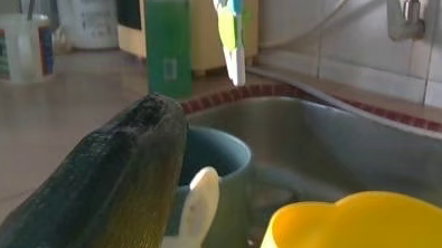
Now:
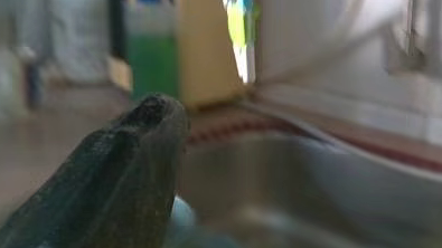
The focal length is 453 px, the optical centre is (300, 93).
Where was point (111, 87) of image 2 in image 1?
[120, 53]
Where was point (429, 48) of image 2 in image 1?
[429, 16]
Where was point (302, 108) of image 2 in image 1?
[306, 74]
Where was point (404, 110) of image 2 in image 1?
[404, 74]
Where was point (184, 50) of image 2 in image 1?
[195, 16]
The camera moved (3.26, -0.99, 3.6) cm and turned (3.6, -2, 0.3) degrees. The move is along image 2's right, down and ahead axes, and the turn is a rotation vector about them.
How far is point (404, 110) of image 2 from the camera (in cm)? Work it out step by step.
Match in image 1: (404, 74)
Lens distortion: small
With the camera's turn undone = (404, 74) rotated by (-3.6, 2, -0.3) degrees = (421, 102)
Shift in x = 421 - 404 = 17 px
Pixels from centre = 421 - 300 = 121 px
Depth = (focal length * move right - pixels from centre * move ahead) / shift = (453 * 3.26 - 121 * 3.6) / 17 = (1476.78 - 435.6) / 17 = 1041.18 / 17 = 61.2 cm
